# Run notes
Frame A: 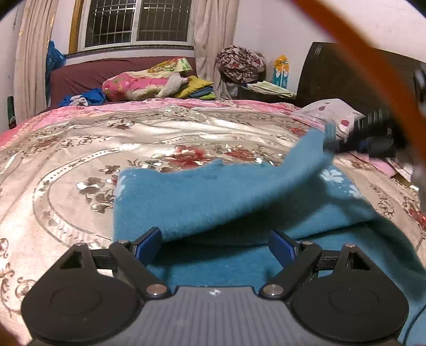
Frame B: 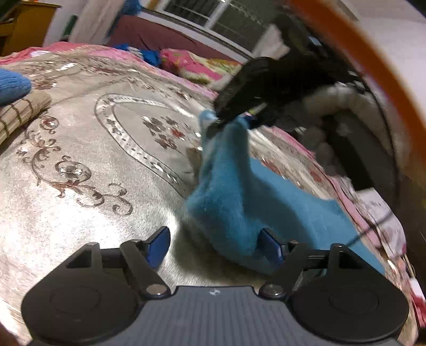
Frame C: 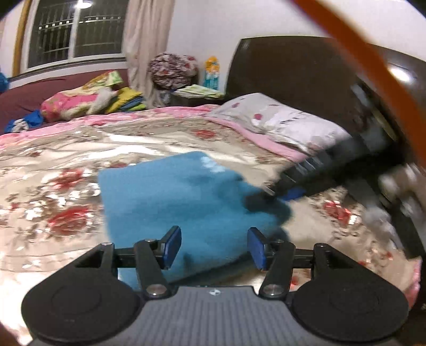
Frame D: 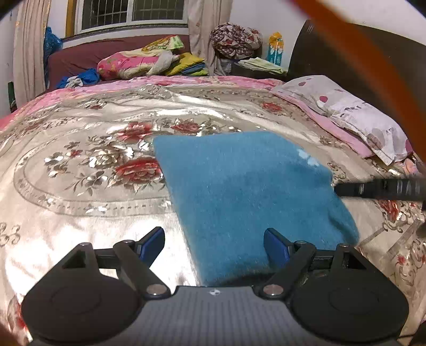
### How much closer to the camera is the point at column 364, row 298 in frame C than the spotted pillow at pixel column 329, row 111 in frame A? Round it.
75 centimeters

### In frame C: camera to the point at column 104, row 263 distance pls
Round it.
7 centimeters

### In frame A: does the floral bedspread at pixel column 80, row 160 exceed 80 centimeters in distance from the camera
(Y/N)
N

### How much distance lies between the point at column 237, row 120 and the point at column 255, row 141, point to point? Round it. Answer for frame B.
42 centimeters

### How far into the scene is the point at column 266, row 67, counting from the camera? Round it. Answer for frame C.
114 centimeters

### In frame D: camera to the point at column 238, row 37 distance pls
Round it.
149 centimeters

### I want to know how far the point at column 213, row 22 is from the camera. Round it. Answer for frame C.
151 centimeters

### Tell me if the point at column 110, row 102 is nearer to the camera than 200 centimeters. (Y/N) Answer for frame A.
Y

